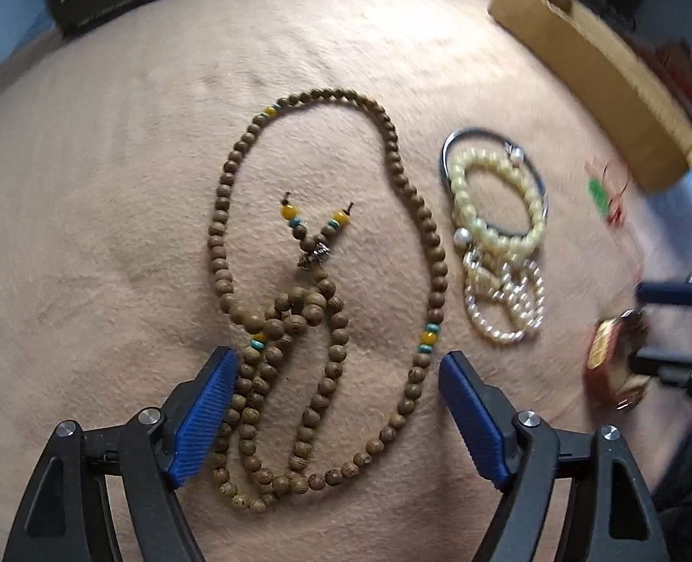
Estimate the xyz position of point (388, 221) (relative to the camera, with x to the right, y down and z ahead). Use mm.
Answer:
(19, -26, 138)

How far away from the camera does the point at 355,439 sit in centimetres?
11.1

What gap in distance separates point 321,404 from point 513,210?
0.442 feet

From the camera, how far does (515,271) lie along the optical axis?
0.138 m

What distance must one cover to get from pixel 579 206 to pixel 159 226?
240 millimetres

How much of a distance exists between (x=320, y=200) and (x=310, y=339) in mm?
61

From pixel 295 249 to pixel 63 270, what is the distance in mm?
121

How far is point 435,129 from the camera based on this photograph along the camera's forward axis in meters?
0.158

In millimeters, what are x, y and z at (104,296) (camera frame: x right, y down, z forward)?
(-108, 8, 111)

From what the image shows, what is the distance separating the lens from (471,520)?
0.105 meters

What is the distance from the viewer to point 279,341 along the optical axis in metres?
0.115

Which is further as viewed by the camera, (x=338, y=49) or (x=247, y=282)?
(x=338, y=49)

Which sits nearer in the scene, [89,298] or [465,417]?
[465,417]

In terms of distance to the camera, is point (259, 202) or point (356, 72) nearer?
point (259, 202)

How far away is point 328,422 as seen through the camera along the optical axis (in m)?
0.112

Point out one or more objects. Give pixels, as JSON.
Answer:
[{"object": "long wooden bead necklace", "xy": [324, 275]}, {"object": "pale bead bracelet", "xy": [494, 202]}]

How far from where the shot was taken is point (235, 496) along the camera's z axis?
0.317ft

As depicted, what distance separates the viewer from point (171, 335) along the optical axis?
4.42 inches
